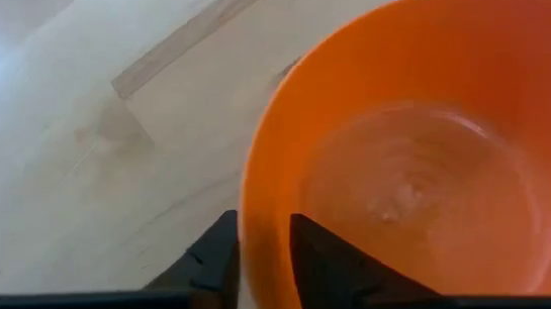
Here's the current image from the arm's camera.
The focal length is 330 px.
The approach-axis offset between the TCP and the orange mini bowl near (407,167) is 21 mm.
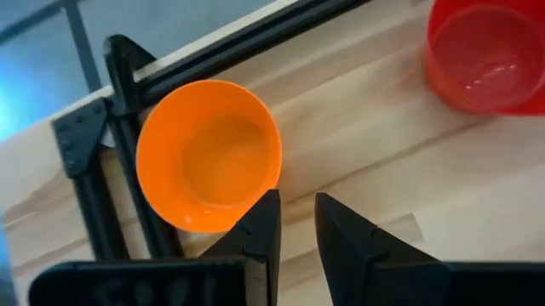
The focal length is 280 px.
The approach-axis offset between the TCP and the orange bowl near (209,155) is 152 mm.
